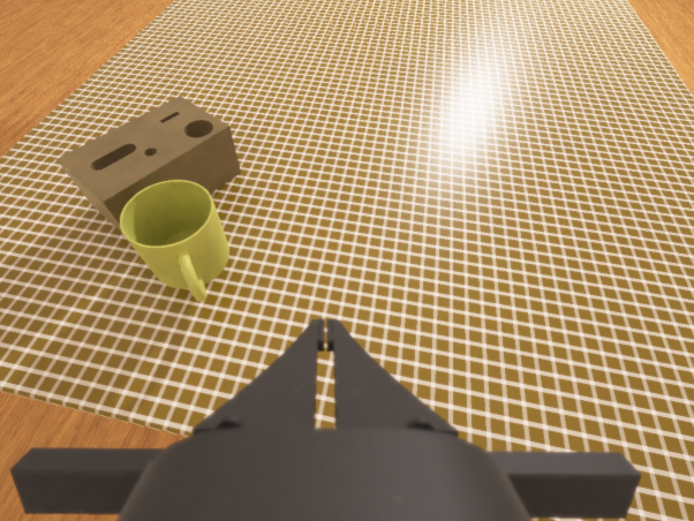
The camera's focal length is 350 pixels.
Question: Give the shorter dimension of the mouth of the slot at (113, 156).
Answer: 1.9 centimeters.

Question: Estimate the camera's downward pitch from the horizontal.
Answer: 56°.

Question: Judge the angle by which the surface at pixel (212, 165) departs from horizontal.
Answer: 90°.

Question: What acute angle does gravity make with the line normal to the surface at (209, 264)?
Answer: 89°.

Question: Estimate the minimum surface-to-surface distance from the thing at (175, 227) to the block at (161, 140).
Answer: 1.9 centimeters.

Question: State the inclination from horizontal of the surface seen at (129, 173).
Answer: 0°.

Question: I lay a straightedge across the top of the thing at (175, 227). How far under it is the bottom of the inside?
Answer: 7.5 centimeters.

